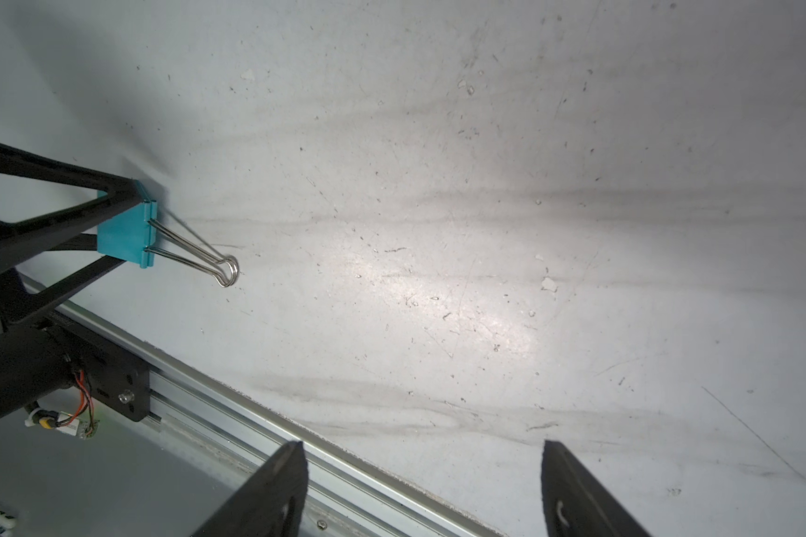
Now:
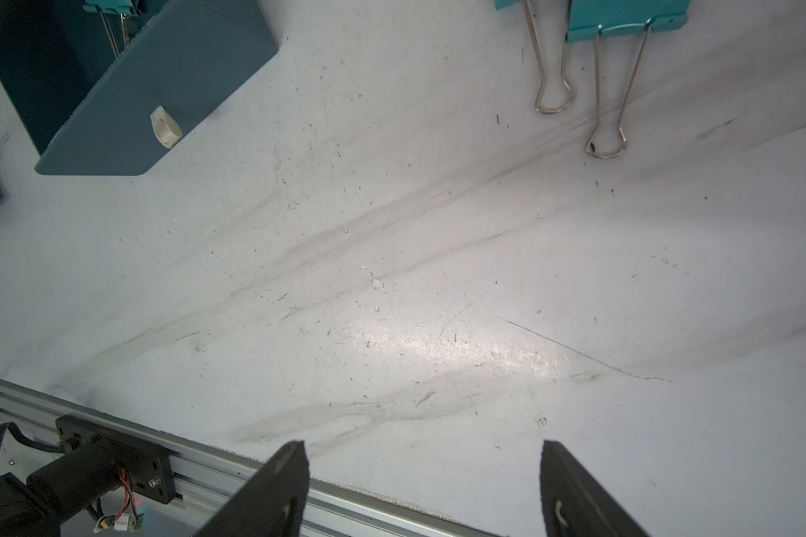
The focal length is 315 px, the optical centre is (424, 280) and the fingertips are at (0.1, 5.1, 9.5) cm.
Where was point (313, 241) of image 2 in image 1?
[478, 196]
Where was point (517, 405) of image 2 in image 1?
[656, 468]
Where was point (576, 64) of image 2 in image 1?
out of view
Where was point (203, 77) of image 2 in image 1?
out of view
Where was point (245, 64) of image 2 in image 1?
out of view
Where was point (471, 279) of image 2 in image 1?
[685, 326]
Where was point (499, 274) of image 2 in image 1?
[726, 334]
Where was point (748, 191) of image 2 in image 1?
out of view
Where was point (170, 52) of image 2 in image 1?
out of view
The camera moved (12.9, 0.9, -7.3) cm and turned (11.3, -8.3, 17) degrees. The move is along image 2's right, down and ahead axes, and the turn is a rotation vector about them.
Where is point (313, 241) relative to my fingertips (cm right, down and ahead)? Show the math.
In image 1: (478, 196)
Lens distortion: small
Without the rotation = (478, 196) rotated by (-11.3, 8.3, -17) degrees = (505, 239)
Parallax in x = 505 - 313 = 192 px
Pixels from centre = 505 - 424 = 81 px
Depth = (focal length × move right - pixels from centre × move ahead) / parallax = (315 × 12.9 - 81 × (-7.3)) / 192 = (4063.5 - (-591.3)) / 192 = 4654.8 / 192 = 24.2 cm
Right of the camera ≈ -8.5 cm
Down from the camera ≈ -2.7 cm
From the fingertips = (right, down, depth) - fingertips = (-8.5, -2.7, 24.2) - (0.1, 5.1, 9.5) = (-8.6, -7.8, 14.7) cm
Between the fingers? no
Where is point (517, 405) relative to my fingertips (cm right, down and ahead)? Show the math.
In image 1: (656, 468)
Lens distortion: small
Without the rotation = (656, 468) rotated by (-11.3, 8.3, -17) degrees = (851, 490)
Parallax in x = 851 - 517 = 334 px
Pixels from centre = 851 - 424 = 427 px
Depth = (focal length × move right - pixels from centre × move ahead) / parallax = (315 × 12.9 - 427 × (-7.3)) / 334 = (4063.5 - (-3117.1)) / 334 = 7180.6 / 334 = 21.5 cm
Right of the camera ≈ 6.4 cm
Down from the camera ≈ 8.0 cm
From the fingertips = (right, down, depth) - fingertips = (6.4, 8.0, 21.5) - (0.1, 5.1, 9.5) = (6.3, 2.9, 12.0) cm
Between the fingers? no
